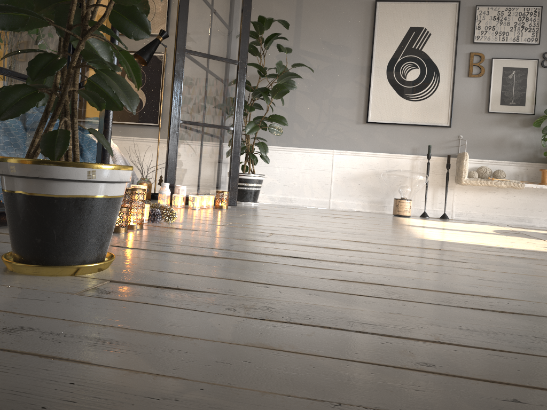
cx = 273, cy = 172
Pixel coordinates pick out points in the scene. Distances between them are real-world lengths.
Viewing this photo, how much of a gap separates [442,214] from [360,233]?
7.18ft

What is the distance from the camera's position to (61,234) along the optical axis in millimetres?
1209

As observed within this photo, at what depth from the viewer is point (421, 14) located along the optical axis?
4.65 metres

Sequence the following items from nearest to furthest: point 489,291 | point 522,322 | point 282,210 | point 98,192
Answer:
point 522,322 → point 98,192 → point 489,291 → point 282,210

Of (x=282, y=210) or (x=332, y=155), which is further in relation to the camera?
(x=332, y=155)

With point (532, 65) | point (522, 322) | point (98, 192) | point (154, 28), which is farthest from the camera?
point (154, 28)

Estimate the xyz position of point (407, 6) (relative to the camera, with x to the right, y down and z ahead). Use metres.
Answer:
(1.32, -1.64, 4.68)

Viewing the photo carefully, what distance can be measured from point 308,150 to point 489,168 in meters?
1.72

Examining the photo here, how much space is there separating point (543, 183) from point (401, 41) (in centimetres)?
186

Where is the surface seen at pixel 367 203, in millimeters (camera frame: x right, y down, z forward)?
(939, 310, 4734)

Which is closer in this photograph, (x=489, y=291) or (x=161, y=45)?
(x=489, y=291)

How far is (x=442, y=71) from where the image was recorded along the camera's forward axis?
4609 millimetres

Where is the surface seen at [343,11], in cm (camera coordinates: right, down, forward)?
(72, -164, 481)

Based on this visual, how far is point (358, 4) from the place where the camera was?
15.7 feet

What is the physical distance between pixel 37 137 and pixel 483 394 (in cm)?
120

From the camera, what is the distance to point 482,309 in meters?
1.20

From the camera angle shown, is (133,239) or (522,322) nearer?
(522,322)

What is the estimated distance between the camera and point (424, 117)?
4.63m

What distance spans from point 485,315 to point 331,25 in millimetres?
4125

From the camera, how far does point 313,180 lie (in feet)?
15.9

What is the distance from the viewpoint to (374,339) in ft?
2.97

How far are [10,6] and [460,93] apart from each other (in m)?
4.27

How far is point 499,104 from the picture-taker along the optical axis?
14.8ft
